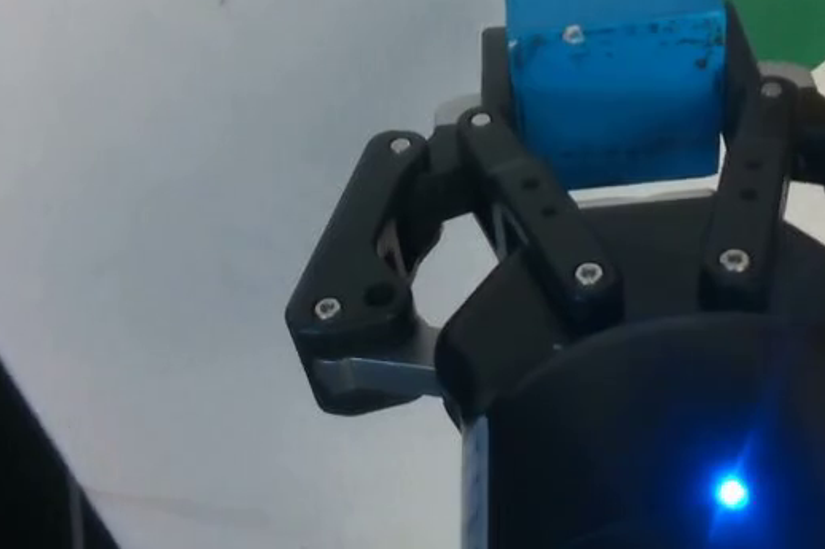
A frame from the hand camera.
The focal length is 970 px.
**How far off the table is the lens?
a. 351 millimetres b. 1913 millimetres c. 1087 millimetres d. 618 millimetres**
a.

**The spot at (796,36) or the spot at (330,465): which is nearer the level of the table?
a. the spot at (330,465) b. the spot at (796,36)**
a.

